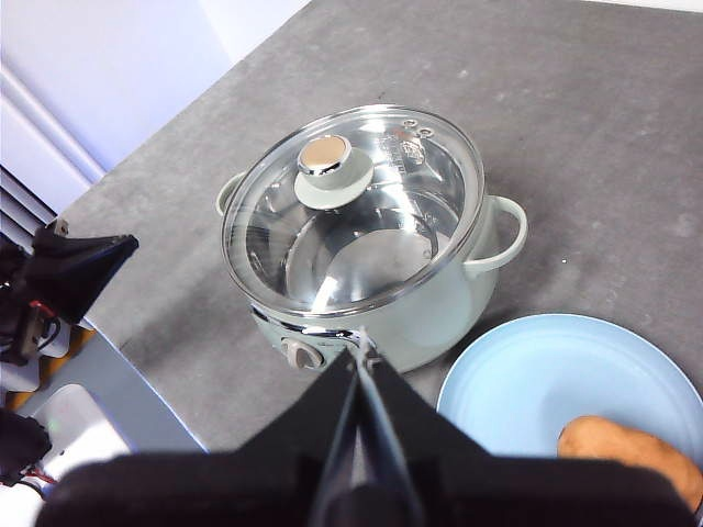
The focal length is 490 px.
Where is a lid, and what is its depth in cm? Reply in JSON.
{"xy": [331, 235], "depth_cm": 53.9}
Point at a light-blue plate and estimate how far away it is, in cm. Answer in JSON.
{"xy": [538, 372], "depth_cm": 43.2}
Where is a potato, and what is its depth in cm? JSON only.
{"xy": [591, 436], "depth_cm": 34.5}
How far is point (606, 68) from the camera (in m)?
0.626
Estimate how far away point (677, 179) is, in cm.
50.6
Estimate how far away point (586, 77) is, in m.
0.627
